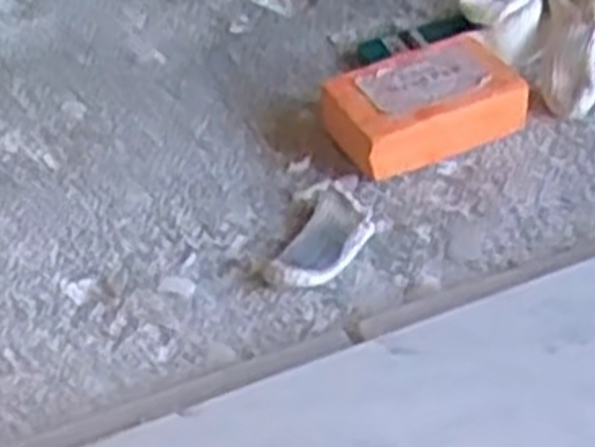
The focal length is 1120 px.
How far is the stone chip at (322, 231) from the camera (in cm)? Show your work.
Edges: (342, 184), (276, 286)
True span: about 5.9 cm
Span in pixels = sqrt((342 - 276)^2 + (286 - 184)^2) = 121 px
Distance from the camera = focal length * true span / span in pixels = 1120 * 5.9 / 121 = 54.6 cm
